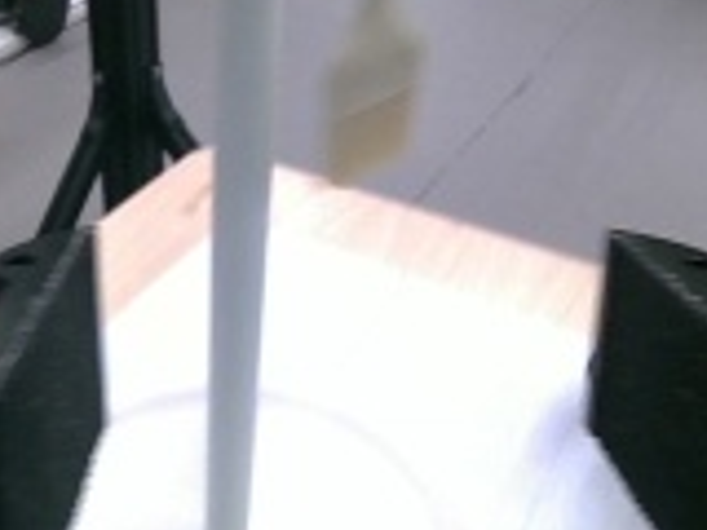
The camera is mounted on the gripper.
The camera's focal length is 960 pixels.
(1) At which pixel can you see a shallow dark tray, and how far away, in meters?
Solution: I don't see a shallow dark tray.
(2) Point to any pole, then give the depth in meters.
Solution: [249, 170], 0.3 m
